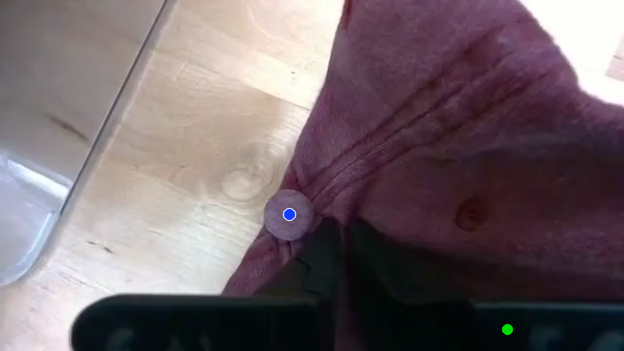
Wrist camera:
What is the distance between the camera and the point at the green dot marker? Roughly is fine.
~4 centimeters
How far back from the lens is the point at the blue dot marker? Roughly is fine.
~10 centimeters
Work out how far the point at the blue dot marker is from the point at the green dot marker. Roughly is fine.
~7 centimeters
